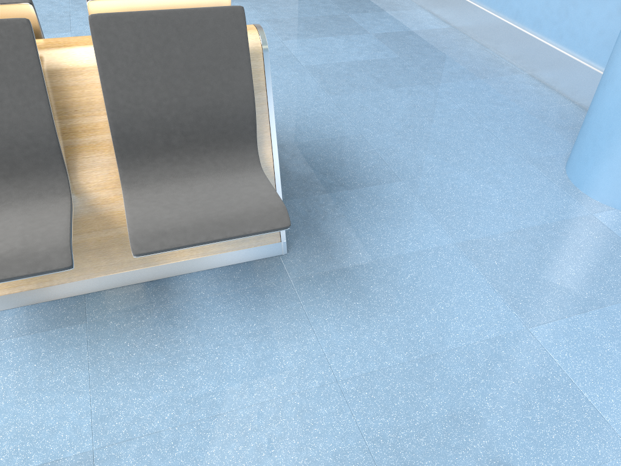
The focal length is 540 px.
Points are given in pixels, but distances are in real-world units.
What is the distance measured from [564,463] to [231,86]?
1.56 m

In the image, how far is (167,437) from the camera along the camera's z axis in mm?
1542

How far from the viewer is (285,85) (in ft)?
11.3

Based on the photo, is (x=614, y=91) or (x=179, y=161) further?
(x=614, y=91)

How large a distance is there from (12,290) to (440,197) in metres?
1.82

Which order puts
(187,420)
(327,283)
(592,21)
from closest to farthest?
(187,420) < (327,283) < (592,21)

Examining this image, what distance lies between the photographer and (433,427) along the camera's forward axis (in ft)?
5.28

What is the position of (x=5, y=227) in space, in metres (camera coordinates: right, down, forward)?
(-0.92, -0.02, 1.62)

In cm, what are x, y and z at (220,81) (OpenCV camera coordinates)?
(-30, -51, 182)

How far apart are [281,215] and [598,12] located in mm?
2646

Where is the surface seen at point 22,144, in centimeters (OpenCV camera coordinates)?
(-90, -28, 169)

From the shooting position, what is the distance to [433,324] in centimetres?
192

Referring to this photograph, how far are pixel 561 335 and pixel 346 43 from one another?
113 inches

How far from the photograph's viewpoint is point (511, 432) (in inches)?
63.2

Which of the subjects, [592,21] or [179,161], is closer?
[179,161]

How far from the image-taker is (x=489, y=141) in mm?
2997

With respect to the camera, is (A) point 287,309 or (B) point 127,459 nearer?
(B) point 127,459

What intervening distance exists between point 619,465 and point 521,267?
2.74ft

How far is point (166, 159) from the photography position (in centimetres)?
187

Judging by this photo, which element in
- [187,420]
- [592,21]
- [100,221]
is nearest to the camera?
[187,420]

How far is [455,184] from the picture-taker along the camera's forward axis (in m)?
2.64

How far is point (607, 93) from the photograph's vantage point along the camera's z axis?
242 centimetres

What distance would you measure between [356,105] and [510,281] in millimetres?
1585
